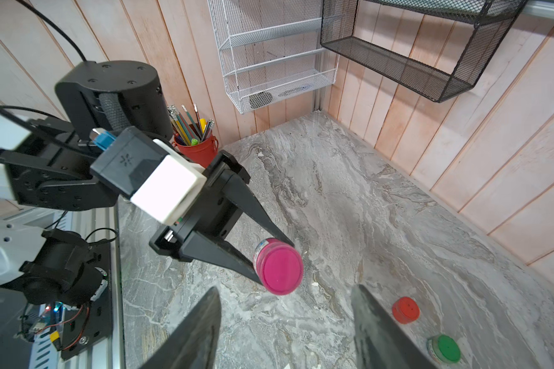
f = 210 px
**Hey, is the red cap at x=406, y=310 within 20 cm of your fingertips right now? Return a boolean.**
false

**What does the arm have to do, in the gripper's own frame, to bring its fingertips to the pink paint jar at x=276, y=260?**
left 1.0 cm; down 2.9 cm; forward 4.9 cm

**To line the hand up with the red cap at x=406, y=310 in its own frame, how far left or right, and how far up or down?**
right 19.5 cm; down 25.4 cm

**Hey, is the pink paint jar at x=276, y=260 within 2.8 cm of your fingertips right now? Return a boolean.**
false

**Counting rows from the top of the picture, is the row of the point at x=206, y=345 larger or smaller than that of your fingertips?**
larger

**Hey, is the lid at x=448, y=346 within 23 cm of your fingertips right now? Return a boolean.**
false

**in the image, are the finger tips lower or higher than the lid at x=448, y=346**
higher

